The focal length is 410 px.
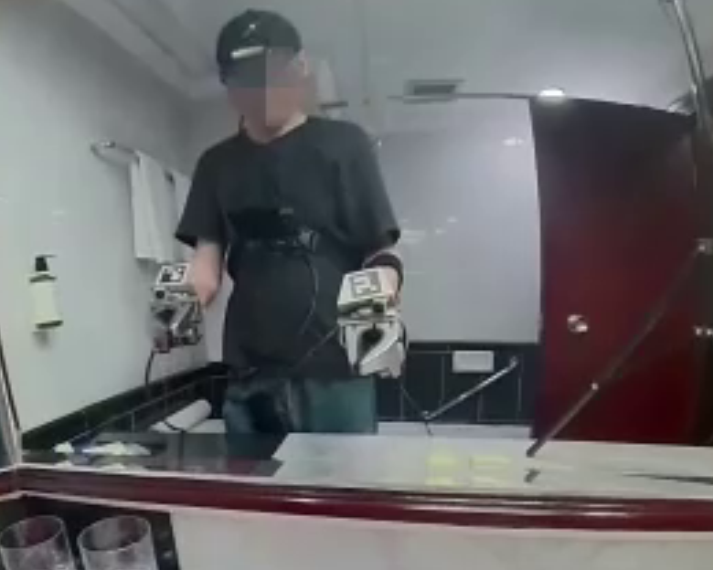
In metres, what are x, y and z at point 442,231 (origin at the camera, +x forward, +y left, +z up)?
(2.503, -0.480, 0.304)

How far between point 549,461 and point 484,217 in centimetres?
185.8

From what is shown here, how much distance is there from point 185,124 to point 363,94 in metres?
0.829

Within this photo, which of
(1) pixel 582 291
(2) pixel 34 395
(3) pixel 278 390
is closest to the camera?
(2) pixel 34 395

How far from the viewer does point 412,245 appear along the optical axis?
2.512 metres

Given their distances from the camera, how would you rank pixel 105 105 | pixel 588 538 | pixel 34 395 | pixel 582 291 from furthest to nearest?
1. pixel 582 291
2. pixel 105 105
3. pixel 34 395
4. pixel 588 538

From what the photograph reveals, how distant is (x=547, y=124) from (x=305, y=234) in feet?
4.141

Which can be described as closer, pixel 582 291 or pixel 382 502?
pixel 382 502

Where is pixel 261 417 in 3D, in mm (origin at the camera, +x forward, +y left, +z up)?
(995, 232, -328)

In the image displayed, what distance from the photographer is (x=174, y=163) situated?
1660 millimetres

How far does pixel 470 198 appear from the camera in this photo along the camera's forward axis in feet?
8.172

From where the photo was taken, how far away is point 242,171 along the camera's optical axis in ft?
3.189

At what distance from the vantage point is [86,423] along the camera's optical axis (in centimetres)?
88.7

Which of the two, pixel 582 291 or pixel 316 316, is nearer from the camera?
pixel 316 316

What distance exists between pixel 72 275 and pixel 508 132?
2285 mm

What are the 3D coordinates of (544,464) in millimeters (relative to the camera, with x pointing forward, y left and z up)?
(782, -392, -324)

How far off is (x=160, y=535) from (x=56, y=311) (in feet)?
2.188

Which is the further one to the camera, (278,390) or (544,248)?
(544,248)

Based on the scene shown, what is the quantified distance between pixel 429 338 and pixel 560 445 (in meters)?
1.609

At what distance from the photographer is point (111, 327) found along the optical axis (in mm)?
1075

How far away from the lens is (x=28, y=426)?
67.5 centimetres

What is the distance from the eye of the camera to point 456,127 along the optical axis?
2483mm

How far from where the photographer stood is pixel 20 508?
358mm
